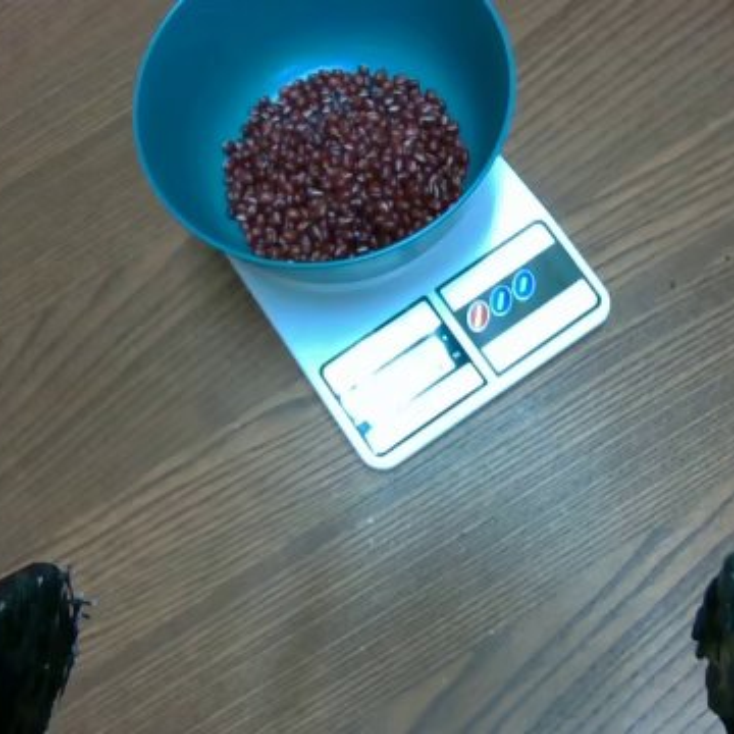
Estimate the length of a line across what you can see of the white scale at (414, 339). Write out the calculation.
True size ≈ 15.4 cm
Opposite edges: (302, 370), (545, 209)
Size in pixels = √((545 − 302)² + (370 − 209)²) = 291 px
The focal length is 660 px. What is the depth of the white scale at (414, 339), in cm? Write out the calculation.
Depth = focal length × true size ÷ size in pixels = 660 × 15.4 ÷ 291 = 34.9 cm
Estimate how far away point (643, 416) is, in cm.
34.2
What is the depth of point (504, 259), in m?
0.35
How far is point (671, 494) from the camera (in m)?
0.33
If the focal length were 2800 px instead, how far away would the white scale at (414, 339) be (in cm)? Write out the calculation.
Depth = focal length × true size ÷ size in pixels = 2800 × 15.4 ÷ 291 = 148.2 cm
